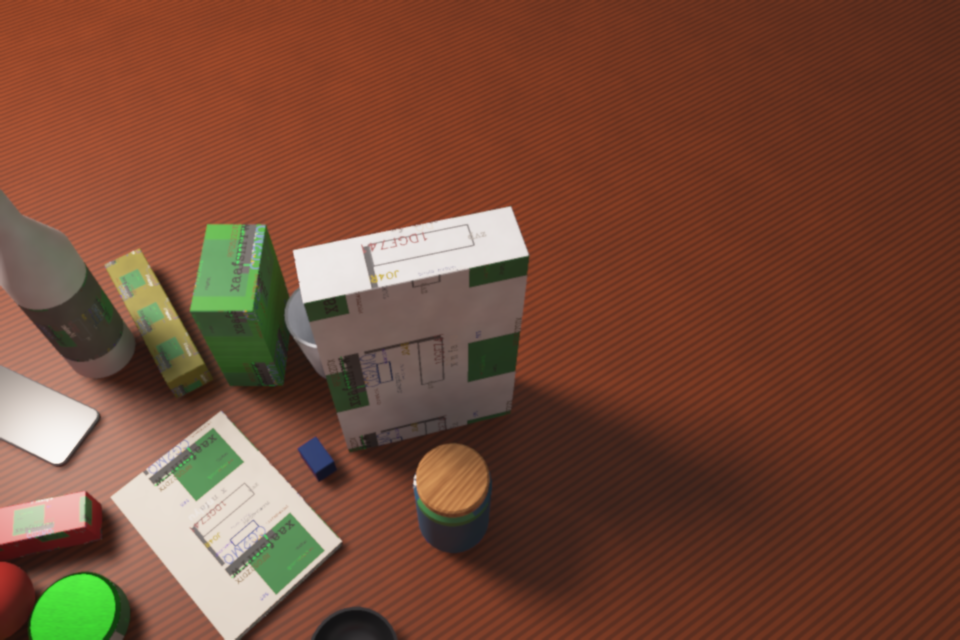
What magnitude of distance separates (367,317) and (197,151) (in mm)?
582

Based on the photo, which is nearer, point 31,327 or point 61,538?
point 61,538

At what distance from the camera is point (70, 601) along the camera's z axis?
78.7 cm

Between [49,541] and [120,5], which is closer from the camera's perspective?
[49,541]

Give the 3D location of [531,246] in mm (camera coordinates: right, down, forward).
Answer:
(66, -95, 1059)

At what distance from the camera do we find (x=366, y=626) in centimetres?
80.6

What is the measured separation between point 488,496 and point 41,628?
439 millimetres

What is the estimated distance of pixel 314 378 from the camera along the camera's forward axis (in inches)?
37.59

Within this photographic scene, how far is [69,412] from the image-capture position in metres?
0.918

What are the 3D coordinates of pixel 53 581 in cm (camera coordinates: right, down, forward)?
(-43.1, 26.4, 83.0)

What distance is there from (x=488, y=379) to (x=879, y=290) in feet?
1.765

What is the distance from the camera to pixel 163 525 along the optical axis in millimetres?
851

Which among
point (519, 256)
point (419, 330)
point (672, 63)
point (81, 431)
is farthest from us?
point (672, 63)

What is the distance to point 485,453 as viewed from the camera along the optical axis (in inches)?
35.86

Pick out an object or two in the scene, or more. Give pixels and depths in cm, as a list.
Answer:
- block (317, 459): 87.5 cm
- box (158, 323): 94.3 cm

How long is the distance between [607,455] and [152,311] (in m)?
0.546

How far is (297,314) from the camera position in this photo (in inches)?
35.78

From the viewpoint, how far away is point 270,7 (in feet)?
4.233
